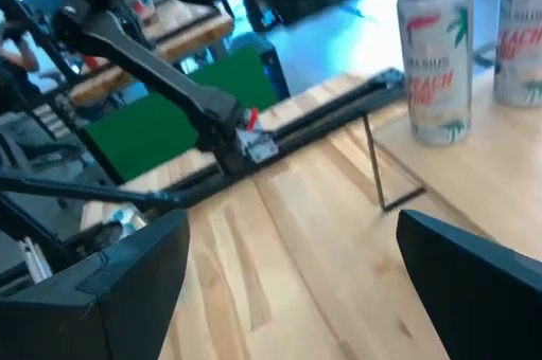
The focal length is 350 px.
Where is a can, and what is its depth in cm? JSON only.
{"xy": [435, 2], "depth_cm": 25.3}
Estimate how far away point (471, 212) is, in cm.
28.8
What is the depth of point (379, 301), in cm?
40.9
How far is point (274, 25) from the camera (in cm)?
32.8
